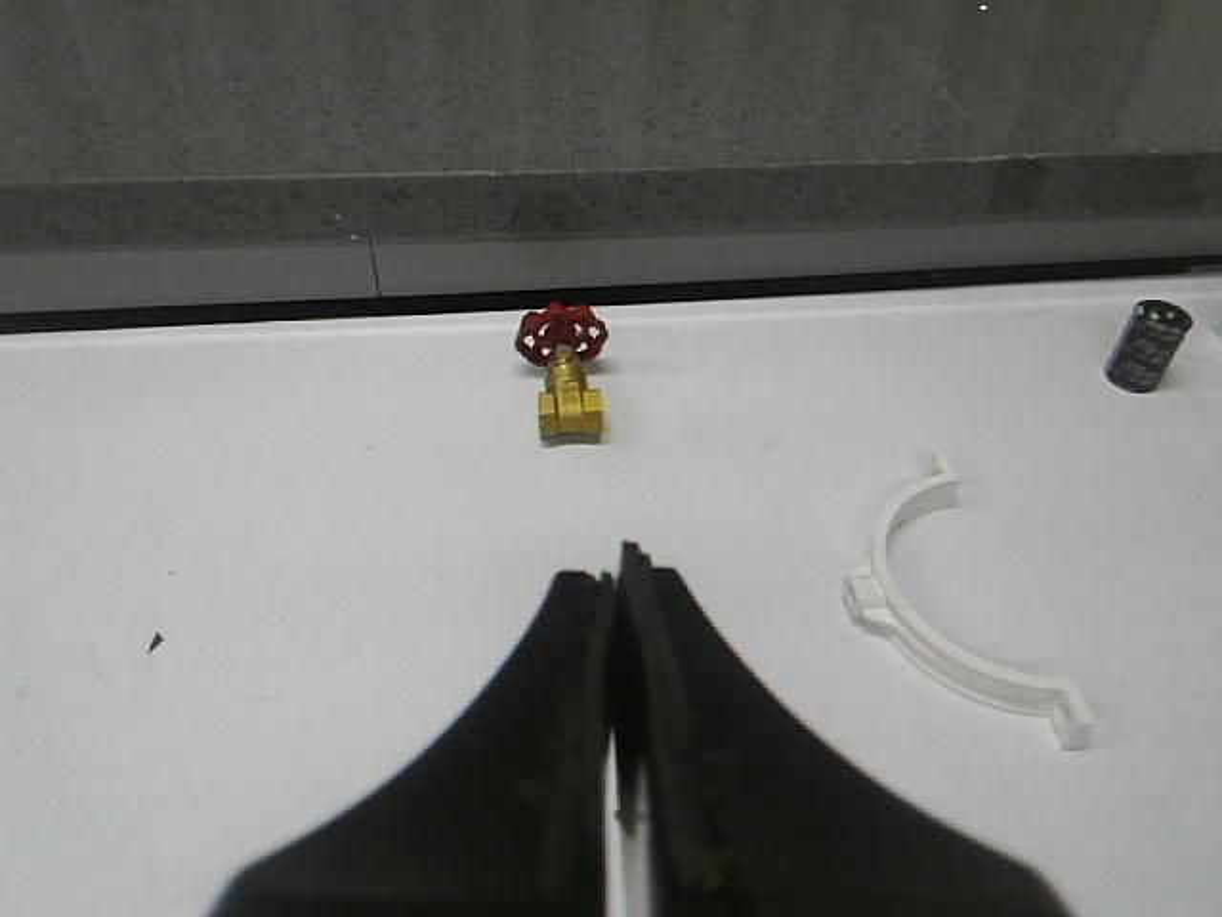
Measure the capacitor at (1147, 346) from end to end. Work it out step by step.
Actual span ≈ 5.2 cm
Endpoints: (1127, 388), (1169, 302)
Apparent span = √((1169 - 1127)² + (388 - 302)²) = 96 px
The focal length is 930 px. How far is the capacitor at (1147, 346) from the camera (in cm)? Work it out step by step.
Distance = focal length × actual span / apparent span = 930 × 5.2 / 96 = 50.4 cm
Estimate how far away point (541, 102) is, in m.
0.585
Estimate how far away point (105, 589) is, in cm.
41.9
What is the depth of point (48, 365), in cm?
53.2
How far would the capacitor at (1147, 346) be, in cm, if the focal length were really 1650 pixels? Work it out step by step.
Distance = focal length × actual span / apparent span = 1650 × 5.2 / 96 = 89.4 cm
